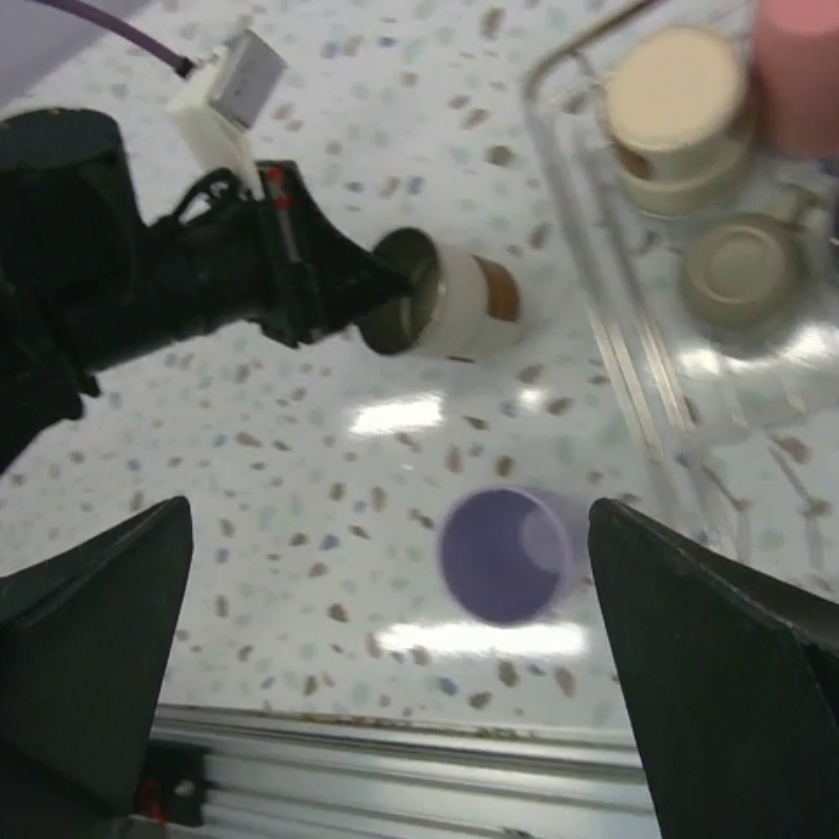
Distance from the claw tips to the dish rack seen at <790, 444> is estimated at 341 millimeters.
